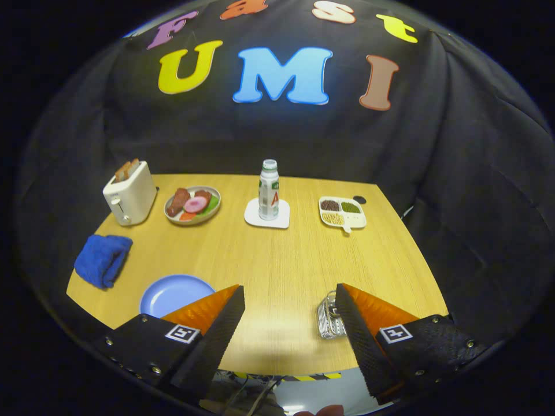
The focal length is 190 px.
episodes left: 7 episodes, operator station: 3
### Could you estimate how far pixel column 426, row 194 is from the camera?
Around 62.4 cm

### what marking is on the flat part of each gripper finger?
Black and white square tags

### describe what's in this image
A fisheye view past two gripper fingers shows a wooden table with a toaster, a blue cloth, plates of food and a bottle, in front of a dark curtain with colorful letters on it.

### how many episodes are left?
7 episodes

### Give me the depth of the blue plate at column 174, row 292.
Around 30.5 cm

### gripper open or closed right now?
It's open

